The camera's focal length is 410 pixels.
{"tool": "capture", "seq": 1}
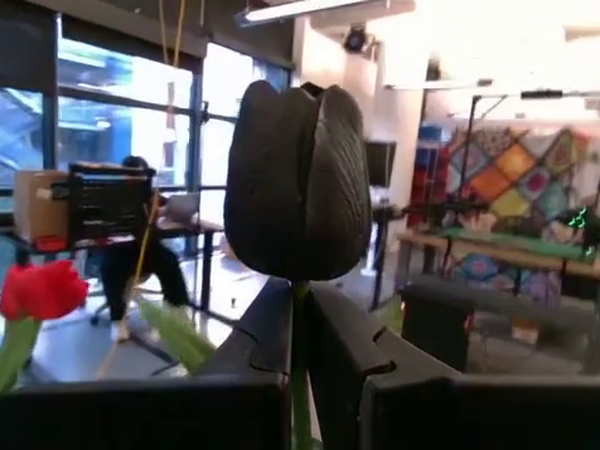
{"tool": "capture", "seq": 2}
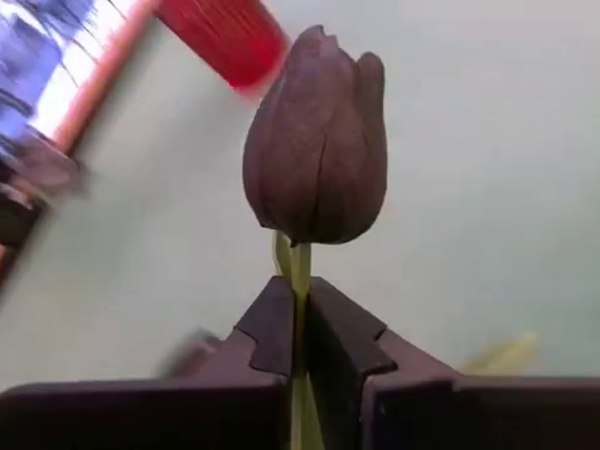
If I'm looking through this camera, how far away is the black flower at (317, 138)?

Around 9 centimetres.

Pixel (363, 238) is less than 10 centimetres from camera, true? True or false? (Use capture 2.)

False.

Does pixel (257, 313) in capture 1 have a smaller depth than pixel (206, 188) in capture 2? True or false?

True.

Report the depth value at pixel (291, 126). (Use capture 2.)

Around 9 centimetres.

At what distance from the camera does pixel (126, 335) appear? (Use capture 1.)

Around 271 centimetres.

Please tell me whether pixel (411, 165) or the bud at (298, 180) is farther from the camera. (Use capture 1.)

Pixel (411, 165).

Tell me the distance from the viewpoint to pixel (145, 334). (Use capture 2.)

Around 27 centimetres.

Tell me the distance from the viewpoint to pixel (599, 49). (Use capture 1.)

Around 467 centimetres.

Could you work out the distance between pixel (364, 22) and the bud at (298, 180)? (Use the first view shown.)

Around 612 centimetres.

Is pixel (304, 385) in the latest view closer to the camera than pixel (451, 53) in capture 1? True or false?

True.

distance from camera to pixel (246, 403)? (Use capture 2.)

Around 3 centimetres.

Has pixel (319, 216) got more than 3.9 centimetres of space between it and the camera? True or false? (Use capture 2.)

True.

